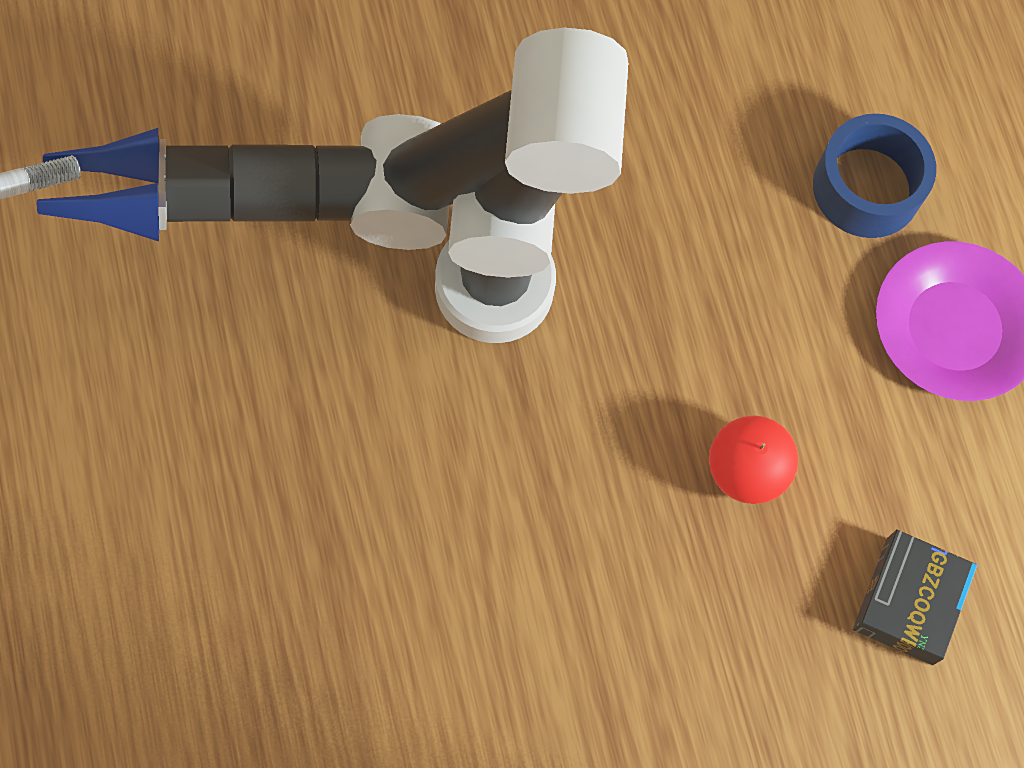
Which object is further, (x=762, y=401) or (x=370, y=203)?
(x=762, y=401)

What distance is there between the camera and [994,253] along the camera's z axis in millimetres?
1467

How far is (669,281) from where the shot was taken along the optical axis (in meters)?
1.462

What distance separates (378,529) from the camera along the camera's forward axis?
1378 mm

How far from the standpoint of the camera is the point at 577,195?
4.868ft

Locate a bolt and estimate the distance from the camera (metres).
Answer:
(39,176), 1.322 metres

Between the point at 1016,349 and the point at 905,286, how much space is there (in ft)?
0.352

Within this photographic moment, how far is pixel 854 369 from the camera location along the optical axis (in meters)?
1.445

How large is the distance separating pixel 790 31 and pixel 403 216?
44.4 centimetres

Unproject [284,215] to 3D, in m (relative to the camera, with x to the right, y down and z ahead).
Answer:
(-0.180, -0.133, 1.343)

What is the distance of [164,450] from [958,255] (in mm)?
696

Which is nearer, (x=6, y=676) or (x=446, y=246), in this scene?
(x=6, y=676)

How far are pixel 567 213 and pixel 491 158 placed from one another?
0.293 metres

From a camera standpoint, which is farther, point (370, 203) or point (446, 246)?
point (446, 246)

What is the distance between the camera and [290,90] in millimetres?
1502

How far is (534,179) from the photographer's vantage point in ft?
3.768

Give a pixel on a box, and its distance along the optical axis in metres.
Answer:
(915, 597), 1.352 metres

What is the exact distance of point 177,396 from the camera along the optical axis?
140.5 centimetres

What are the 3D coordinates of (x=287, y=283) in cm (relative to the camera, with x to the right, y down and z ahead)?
(-19.1, -8.5, 144.3)
